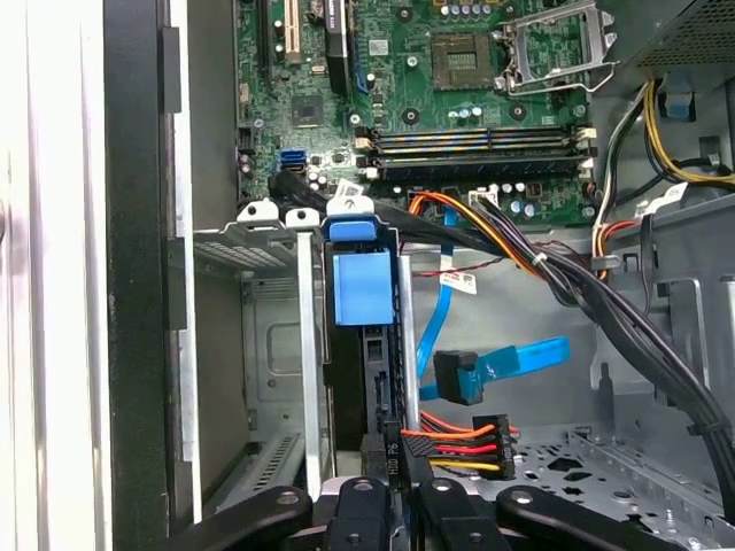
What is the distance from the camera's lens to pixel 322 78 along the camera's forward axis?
12.47 inches

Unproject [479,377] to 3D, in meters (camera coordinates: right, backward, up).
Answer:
(0.050, -0.197, -0.042)

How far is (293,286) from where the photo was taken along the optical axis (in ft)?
1.054

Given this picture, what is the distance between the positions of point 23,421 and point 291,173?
0.266 metres

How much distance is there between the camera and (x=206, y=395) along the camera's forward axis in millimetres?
218

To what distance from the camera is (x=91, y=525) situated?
0.318 meters

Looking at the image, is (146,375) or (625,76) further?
(625,76)

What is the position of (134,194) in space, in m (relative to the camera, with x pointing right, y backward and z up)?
(-0.077, -0.151, 0.029)

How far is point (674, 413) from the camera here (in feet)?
0.821

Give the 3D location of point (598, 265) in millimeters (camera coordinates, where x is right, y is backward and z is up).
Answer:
(149, -288, 10)

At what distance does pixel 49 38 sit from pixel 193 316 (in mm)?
318

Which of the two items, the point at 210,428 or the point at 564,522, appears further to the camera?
the point at 210,428

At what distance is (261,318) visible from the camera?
32.0cm

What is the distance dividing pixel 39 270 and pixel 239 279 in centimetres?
15.0

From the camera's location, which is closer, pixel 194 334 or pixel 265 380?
pixel 194 334

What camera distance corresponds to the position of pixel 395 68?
12.51 inches

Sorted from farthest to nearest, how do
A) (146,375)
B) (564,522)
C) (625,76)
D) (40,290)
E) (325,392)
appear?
(40,290) > (625,76) > (325,392) > (146,375) > (564,522)

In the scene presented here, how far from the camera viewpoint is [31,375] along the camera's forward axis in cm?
32.3

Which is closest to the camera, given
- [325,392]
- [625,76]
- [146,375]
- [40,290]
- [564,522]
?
[564,522]

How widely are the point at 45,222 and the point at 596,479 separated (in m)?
0.399

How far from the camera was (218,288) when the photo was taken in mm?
262

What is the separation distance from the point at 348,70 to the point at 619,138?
189mm

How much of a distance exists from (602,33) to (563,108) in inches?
1.93
